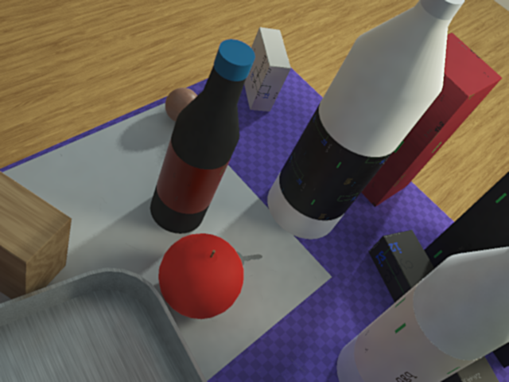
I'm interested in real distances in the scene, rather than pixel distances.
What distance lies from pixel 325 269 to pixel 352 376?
0.132m

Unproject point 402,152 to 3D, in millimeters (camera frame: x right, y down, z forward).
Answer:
(169, -44, 668)

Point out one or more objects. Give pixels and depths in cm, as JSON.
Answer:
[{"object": "box", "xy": [266, 70], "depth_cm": 71.3}]

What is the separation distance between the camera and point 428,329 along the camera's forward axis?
457 millimetres

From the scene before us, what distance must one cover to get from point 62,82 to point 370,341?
167.5 centimetres

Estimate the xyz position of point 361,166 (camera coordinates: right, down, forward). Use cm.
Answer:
(10.4, -2.4, 56.6)

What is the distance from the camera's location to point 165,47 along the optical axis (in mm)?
2203

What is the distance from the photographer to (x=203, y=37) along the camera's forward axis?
7.569 ft

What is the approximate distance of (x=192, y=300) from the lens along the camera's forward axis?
521 mm

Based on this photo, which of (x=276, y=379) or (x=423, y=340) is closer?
(x=423, y=340)

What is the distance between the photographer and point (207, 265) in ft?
1.718

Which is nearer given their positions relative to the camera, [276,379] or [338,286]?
[276,379]

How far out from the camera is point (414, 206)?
75.8cm

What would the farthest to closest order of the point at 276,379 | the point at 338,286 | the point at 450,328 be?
the point at 338,286 → the point at 276,379 → the point at 450,328

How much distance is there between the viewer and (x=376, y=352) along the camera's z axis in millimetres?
520

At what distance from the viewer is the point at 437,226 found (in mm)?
749

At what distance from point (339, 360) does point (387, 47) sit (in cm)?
30.9

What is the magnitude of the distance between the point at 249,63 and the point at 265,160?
0.272m
